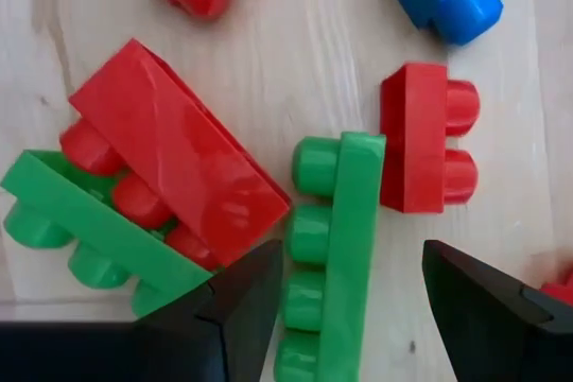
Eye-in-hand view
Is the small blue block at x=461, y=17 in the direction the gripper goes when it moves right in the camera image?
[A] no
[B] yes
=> B
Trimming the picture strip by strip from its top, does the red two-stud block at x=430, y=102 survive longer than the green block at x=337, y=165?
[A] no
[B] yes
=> A
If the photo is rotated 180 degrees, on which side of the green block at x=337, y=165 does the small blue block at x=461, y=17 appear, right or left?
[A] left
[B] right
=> A
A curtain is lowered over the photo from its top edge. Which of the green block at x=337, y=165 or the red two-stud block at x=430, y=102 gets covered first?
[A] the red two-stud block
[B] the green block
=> A
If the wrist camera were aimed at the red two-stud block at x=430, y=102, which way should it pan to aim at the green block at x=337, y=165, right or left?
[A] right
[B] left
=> B
